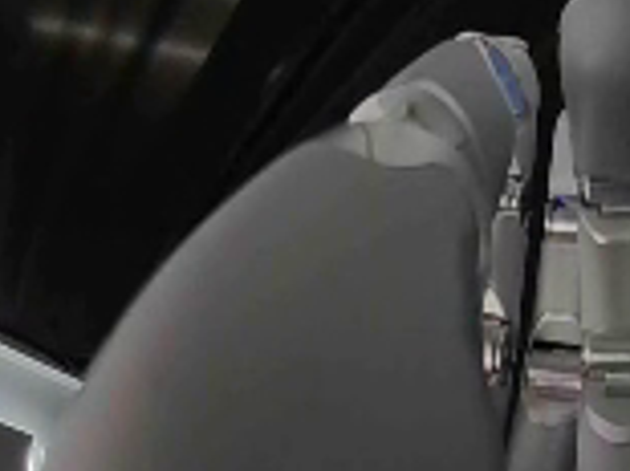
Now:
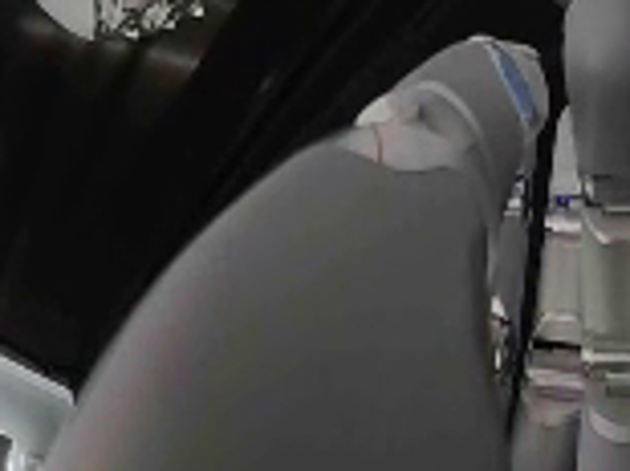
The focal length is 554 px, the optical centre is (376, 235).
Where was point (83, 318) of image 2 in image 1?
[97, 315]
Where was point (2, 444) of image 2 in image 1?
[22, 441]
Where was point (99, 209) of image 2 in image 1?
[114, 201]
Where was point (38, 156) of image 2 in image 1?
[51, 150]
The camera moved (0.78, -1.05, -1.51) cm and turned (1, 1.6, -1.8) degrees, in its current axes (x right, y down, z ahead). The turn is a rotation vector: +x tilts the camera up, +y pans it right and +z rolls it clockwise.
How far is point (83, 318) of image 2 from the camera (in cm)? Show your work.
Same point in image 1: (97, 315)
Lens distortion: too large to triangulate
Estimated depth: about 111.7 cm
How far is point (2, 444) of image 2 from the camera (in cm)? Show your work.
Same point in image 1: (22, 441)
Lens distortion: too large to triangulate
Estimated depth: about 103.0 cm
